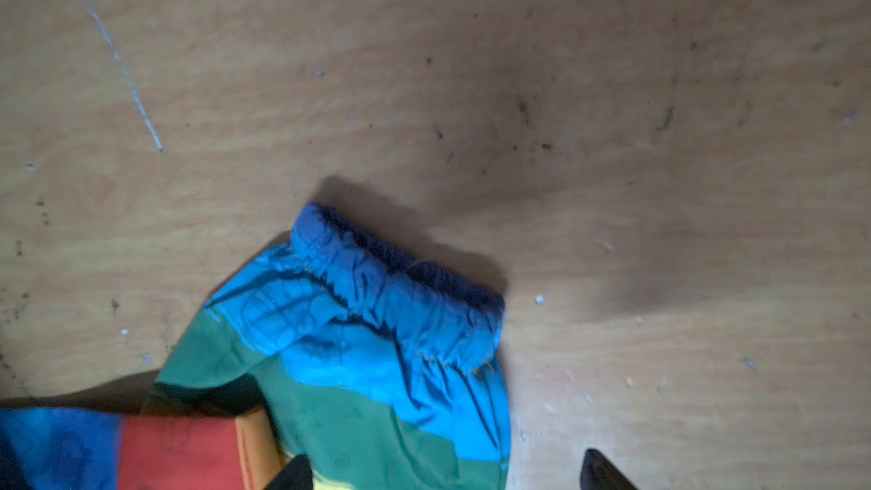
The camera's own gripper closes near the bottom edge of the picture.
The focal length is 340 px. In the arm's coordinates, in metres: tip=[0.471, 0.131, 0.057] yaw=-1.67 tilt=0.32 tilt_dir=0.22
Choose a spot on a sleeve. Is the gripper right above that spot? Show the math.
Sleeve: pixel (384, 429)
Going straight down, the gripper lands at: (446, 410)
Offset right in the picture ~ -0.026 m
Offset up in the picture ~ -0.013 m
Picture right, in the arm's axes = (cos(yaw), sin(yaw)) = (cos(-1.67), sin(-1.67)) = (-0.099, -0.995)
Picture up, in the arm's axes = (-sin(yaw), cos(yaw)) = (0.995, -0.099)
Move = offset right * picture right + offset up * picture up = -0.026 * (-0.099, -0.995) + (-0.013) * (0.995, -0.099) = (-0.010, 0.027) m
New position = tip + move = (0.471, 0.131) + (-0.010, 0.027) = (0.461, 0.158) m
Length of the move = sqrt((-0.010)**2 + 0.027**2) = 0.029 m
Lined up (within 0.02 m)? 0.029 >= 0.02, so no
